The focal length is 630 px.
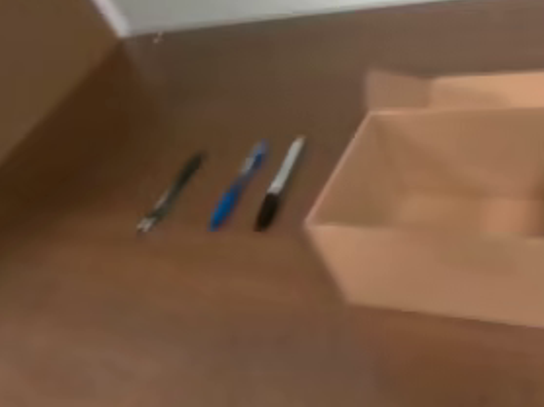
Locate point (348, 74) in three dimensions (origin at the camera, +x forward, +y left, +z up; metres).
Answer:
(0.802, -0.098, 0.161)

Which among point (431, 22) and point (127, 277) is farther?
point (431, 22)

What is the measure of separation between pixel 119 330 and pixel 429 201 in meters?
0.330

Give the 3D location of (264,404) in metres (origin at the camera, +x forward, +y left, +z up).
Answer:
(0.502, 0.005, -0.160)

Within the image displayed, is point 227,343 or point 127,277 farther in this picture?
point 127,277

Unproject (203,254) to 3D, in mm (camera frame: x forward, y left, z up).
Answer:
(672, 69, -54)

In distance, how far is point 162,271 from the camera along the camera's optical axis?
26.78 inches

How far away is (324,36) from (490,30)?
25.1cm

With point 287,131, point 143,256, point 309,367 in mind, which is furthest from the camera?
point 287,131

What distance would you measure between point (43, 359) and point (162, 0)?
679mm

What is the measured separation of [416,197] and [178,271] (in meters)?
0.258

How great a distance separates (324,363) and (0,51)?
0.804 meters

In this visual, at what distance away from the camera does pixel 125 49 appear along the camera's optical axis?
3.920 feet

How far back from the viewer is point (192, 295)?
0.634 meters

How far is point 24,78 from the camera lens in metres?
1.086

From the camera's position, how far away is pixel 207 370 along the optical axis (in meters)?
0.554

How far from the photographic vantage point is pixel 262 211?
0.668 m

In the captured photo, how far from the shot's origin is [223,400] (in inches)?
20.61

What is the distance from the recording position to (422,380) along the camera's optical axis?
45.1 cm

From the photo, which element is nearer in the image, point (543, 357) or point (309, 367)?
point (543, 357)

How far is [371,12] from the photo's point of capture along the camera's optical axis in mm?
896

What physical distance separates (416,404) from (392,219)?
191 mm

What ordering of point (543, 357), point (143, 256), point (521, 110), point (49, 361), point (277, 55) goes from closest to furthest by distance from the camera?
point (543, 357), point (521, 110), point (49, 361), point (143, 256), point (277, 55)
